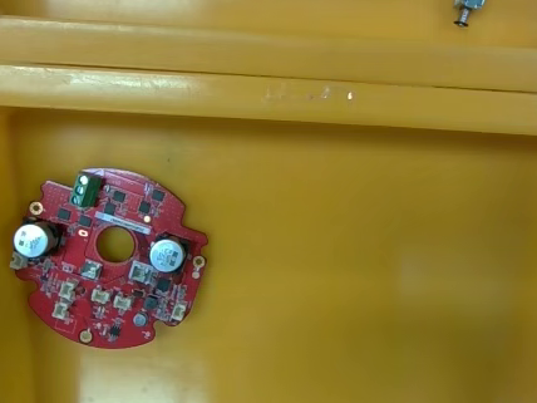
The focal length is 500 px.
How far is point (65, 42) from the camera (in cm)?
17.2
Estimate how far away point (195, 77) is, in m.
0.18
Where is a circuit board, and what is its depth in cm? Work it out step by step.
Location: (74, 290)
Edge pixels: (77, 340), (139, 174)
Size in the image = sqrt((139 - 77)^2 + (340 - 174)^2) = 177 px
Real size ≈ 9.1 cm
Depth = focal length * real size / size in the image = 500 * 9.1 / 177 = 25.7 cm
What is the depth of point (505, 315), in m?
0.28
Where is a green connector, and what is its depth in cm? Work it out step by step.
Location: (87, 190)
Edge pixels: (78, 207), (92, 174)
Size in the image = sqrt((92 - 78)^2 + (207 - 174)^2) = 36 px
Real size ≈ 1.7 cm
Depth = focal length * real size / size in the image = 500 * 1.7 / 36 = 23.6 cm
